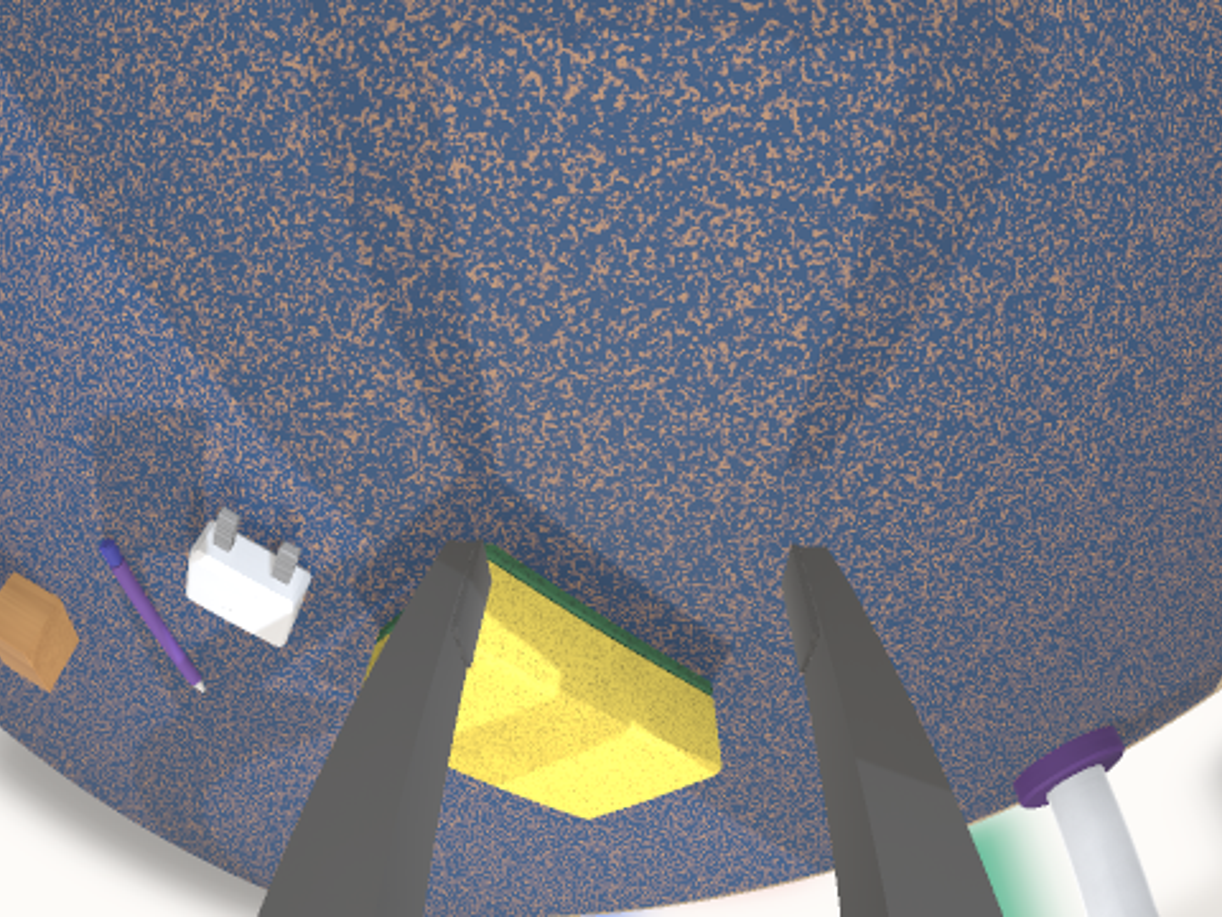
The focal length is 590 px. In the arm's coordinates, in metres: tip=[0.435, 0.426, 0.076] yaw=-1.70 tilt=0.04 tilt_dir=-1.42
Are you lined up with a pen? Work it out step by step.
Pen: at (148, 612)
Spot straight below the gripper: (634, 503)
Error right in the picture ≈ -0.203 m
Error up in the picture ≈ -0.060 m
Picture right, in the arm's axes = (cos(yaw), sin(yaw)) = (cos(-1.70), sin(-1.70)) = (-0.129, -0.992)
Picture up, in the arm's axes = (-sin(yaw), cos(yaw)) = (0.992, -0.129)
Move = error right · picture right + error up · picture up = -0.203 · (-0.129, -0.992) + (-0.060) · (0.992, -0.129) = (-0.033, 0.209) m
Goal = tip + move = (0.435, 0.426) + (-0.033, 0.209) = (0.402, 0.635) m
Distance to move = √((-0.033)² + 0.209²) = 0.212 m
Lined up (within 0.02 m)? 0.212 ≥ 0.02, so no
